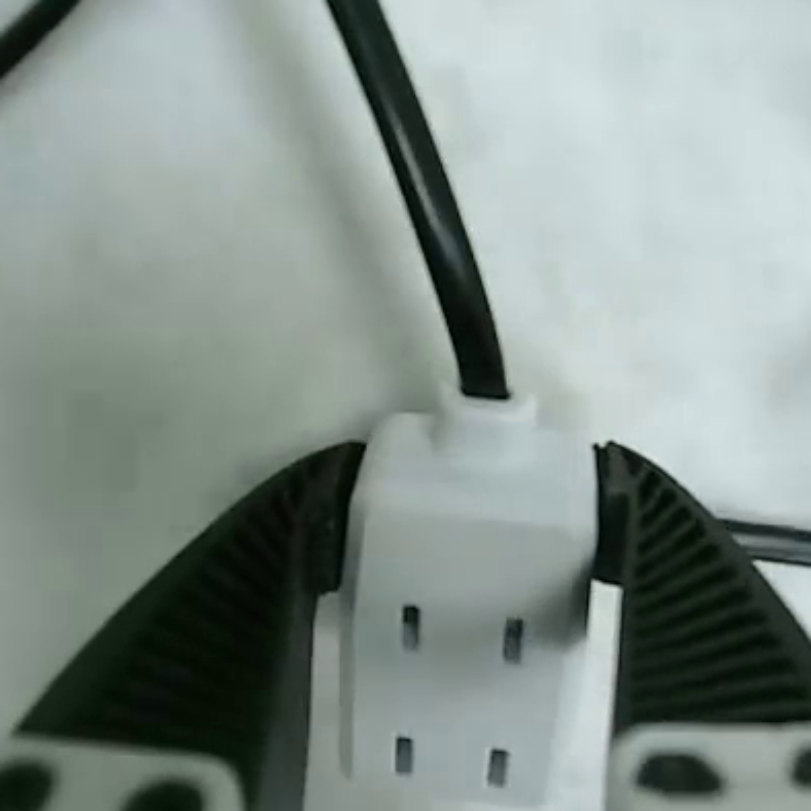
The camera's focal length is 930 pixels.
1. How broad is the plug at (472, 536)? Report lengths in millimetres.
I'd put it at 31 mm.
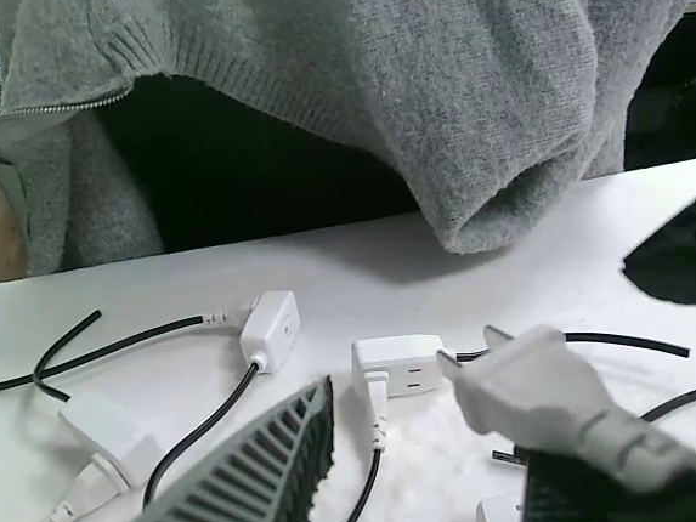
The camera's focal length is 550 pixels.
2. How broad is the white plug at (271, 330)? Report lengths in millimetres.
I'd put it at 27 mm.
